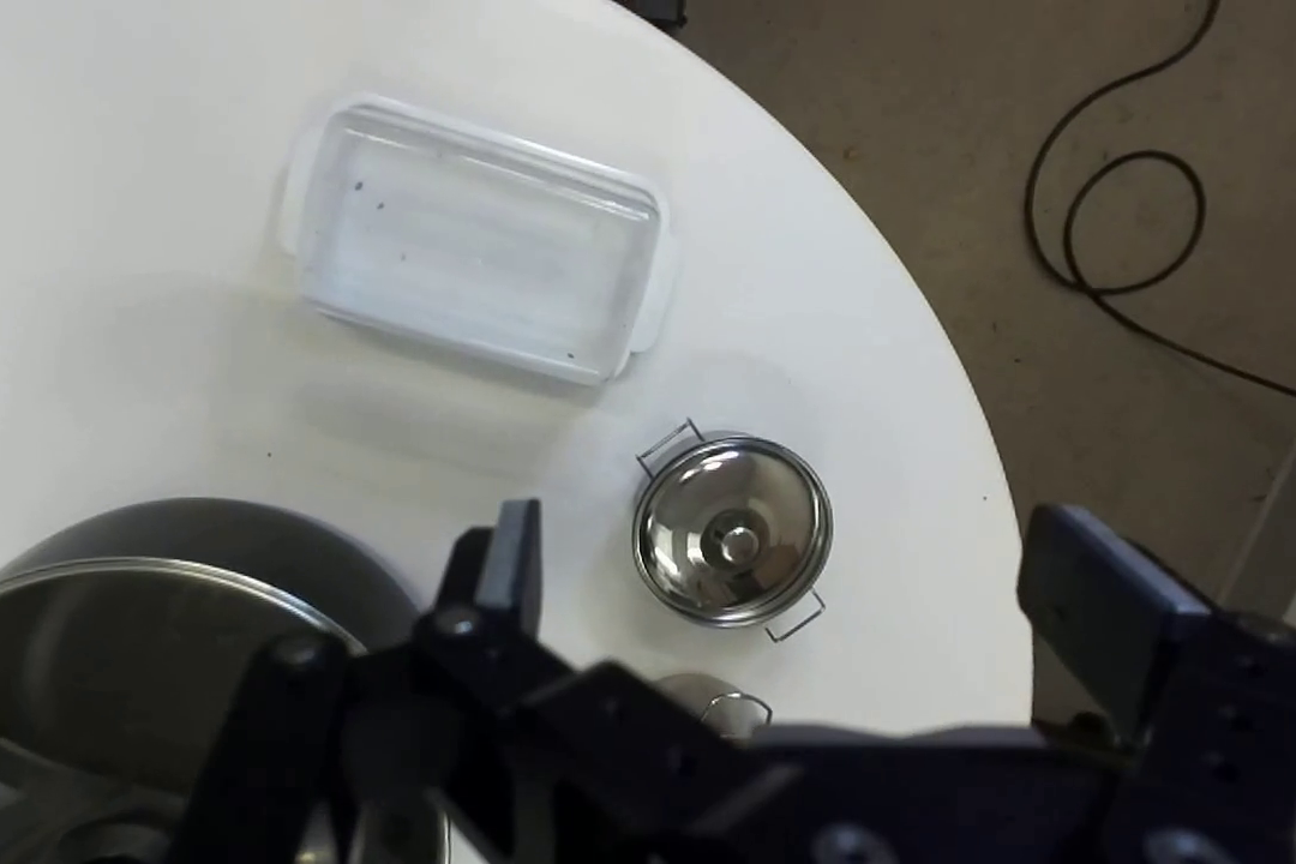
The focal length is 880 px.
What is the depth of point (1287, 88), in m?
1.134
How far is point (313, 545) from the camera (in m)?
0.424
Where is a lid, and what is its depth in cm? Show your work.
Location: (699, 510)
Edge pixels: (633, 531), (831, 531)
Apparent size = 831 - 633 = 198 px
Physical size ≈ 9.8 cm
Depth = focal length × physical size / apparent size = 880 × 9.8 / 198 = 43.6 cm
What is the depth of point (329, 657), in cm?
10.5
